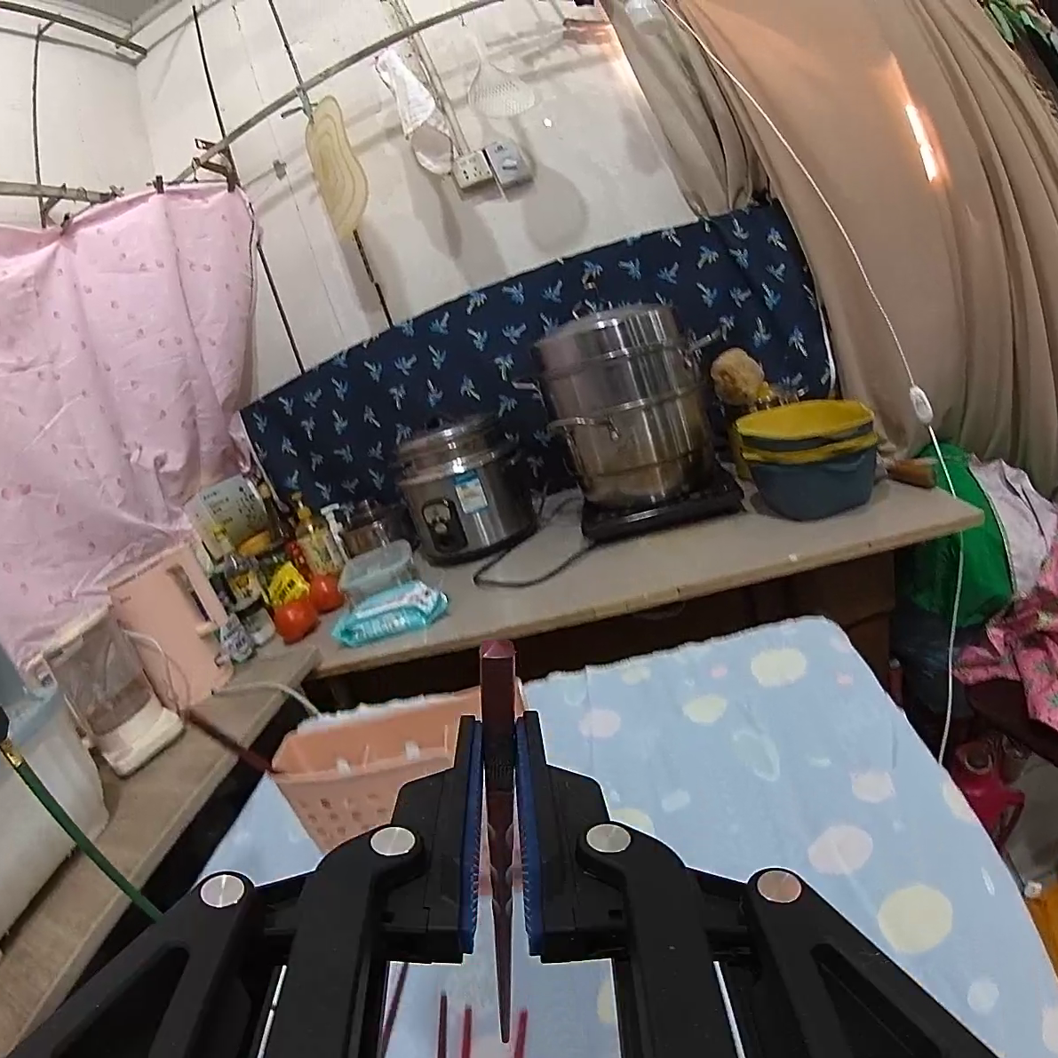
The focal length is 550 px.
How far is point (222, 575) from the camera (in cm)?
111.6
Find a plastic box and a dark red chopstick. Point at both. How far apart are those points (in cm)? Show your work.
Plastic box: pixel (385, 567), depth ≈ 100.4 cm
Dark red chopstick: pixel (519, 1056), depth ≈ 24.6 cm
Offset in the image plane ≈ 40.0 cm
Depth offset = 100.4 − 24.6 = 75.8 cm
Total distance = √(offset in the image plane² + depth offset²) = √(40.0² + 75.8²) = 85.7 cm
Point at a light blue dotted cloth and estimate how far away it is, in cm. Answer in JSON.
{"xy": [760, 747], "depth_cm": 42.2}
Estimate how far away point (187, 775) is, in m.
0.59
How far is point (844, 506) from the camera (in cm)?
70.7
